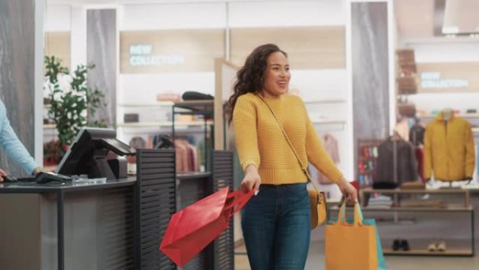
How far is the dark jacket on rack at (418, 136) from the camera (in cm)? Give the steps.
Edge pixels: (416, 124), (416, 146)
True span ≈ 27.9 cm
Span in the image = 146 − 124 = 22 px
Focal length ≈ 760 px
Depth = focal length × true span ÷ span in the image = 760 × 27.9 ÷ 22 = 963.8 cm
